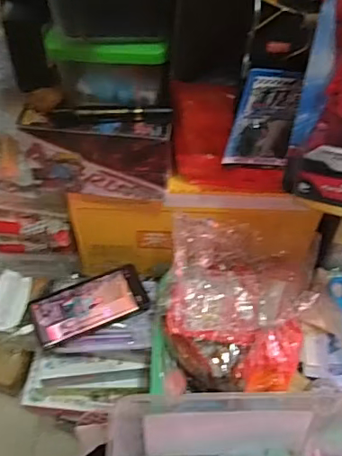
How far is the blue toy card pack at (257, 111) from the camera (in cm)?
49.8
